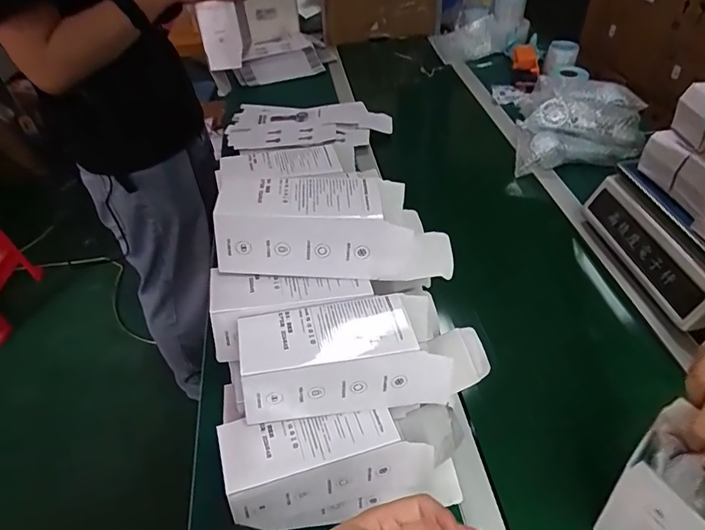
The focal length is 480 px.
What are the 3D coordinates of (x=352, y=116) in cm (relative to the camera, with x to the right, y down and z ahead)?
(0.1, -33.4, 108.4)

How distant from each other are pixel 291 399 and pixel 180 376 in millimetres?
1080

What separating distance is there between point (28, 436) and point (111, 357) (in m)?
0.40

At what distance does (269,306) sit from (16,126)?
242.8cm

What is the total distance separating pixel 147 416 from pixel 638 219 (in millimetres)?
1789

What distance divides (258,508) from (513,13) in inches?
55.31

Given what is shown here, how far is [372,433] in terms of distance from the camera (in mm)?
453

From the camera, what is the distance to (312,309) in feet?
1.54

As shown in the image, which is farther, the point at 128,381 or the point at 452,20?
the point at 128,381

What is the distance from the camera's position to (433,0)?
1.46 metres

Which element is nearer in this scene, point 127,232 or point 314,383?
point 314,383

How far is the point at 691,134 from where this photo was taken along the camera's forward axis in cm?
67.3

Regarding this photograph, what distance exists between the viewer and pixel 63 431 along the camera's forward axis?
1.79m

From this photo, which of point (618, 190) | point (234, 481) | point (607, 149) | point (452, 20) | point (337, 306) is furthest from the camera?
point (452, 20)

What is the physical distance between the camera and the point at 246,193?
0.48 meters

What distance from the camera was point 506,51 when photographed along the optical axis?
1.36 m

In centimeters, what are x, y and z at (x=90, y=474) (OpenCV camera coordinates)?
(-99.6, 79.3, 182.1)

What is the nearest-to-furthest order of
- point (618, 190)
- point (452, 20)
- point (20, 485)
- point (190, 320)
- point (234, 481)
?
point (234, 481), point (618, 190), point (190, 320), point (452, 20), point (20, 485)

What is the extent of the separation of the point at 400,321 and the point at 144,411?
5.327 ft

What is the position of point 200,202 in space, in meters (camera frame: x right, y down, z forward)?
(-0.334, -0.138, 1.055)

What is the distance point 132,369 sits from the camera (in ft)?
5.90

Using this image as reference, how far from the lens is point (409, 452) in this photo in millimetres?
458

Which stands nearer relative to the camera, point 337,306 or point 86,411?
point 337,306
